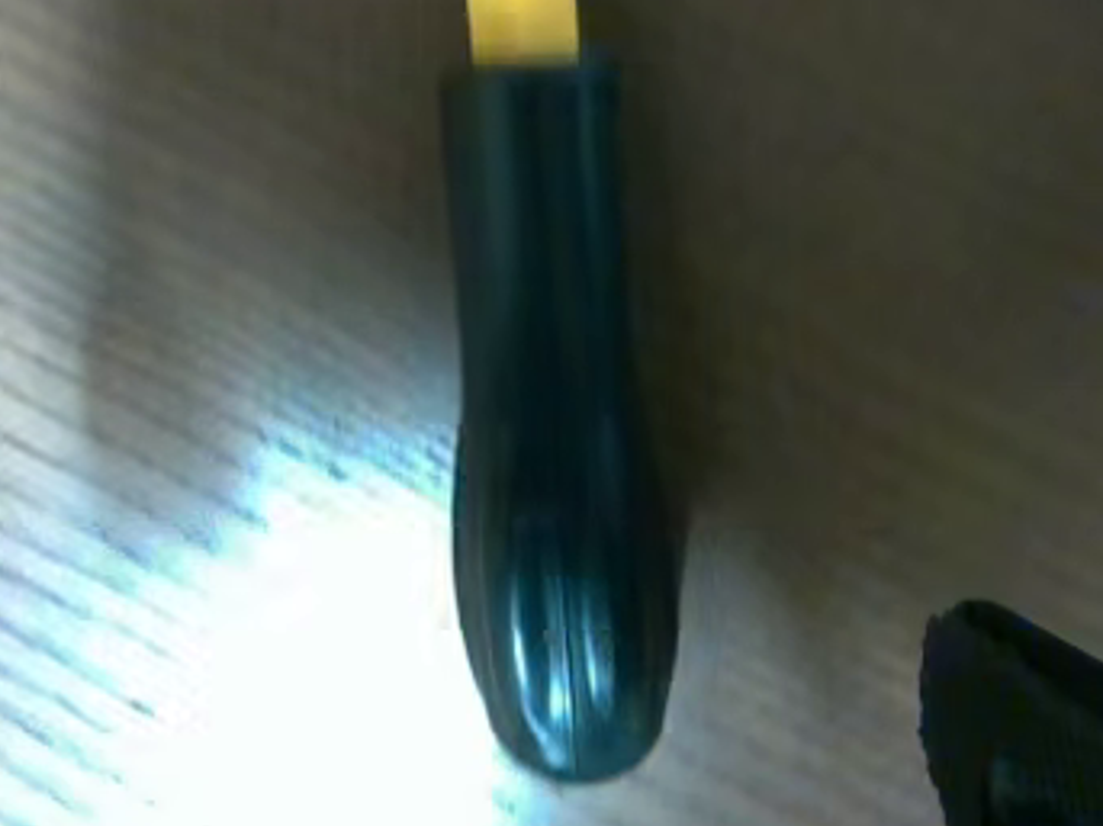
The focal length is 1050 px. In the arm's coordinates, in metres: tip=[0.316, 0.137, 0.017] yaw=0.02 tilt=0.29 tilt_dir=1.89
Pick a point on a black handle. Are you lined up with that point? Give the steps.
Black handle: at (561, 477)
Going straight down, the gripper lands at: (435, 528)
Gap right in the picture ≈ 0.013 m
Gap up in the picture ≈ 0.014 m
Picture right, in the arm's axes = (cos(yaw), sin(yaw)) = (cos(0.02), sin(0.02)) = (1.000, 0.020)
Picture up, in the arm's axes = (-sin(yaw), cos(yaw)) = (-0.020, 1.000)
Move = gap right × picture right + gap up × picture up = 0.013 × (1.000, 0.020) + 0.014 × (-0.020, 1.000) = (0.013, 0.014) m
Target = tip + move = (0.316, 0.137) + (0.013, 0.014) = (0.329, 0.151) m
Distance to move = √(0.013² + 0.014²) = 0.019 m
Lined up (within 0.02 m)? 0.019 < 0.02, so yes
